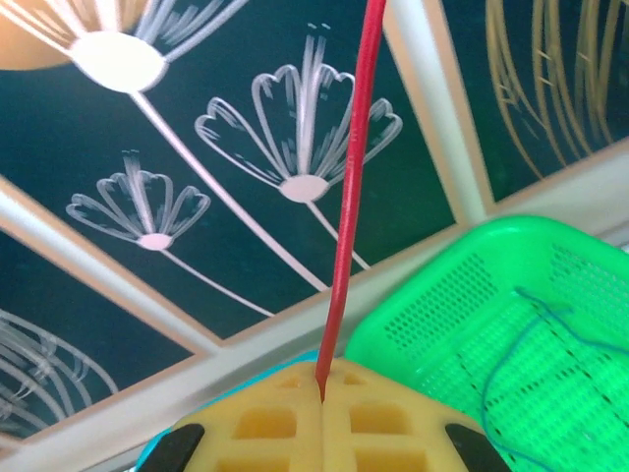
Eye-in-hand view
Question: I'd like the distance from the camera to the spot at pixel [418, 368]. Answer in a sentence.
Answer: The z-distance from the camera to the spot at pixel [418, 368] is 44.2 centimetres.

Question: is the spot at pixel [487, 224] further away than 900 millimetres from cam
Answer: No

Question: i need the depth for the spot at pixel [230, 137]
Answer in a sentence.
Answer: Looking through the camera, the spot at pixel [230, 137] is about 31.2 centimetres away.

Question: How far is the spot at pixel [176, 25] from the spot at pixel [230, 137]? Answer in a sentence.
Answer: The distance from the spot at pixel [176, 25] to the spot at pixel [230, 137] is 8.6 centimetres.

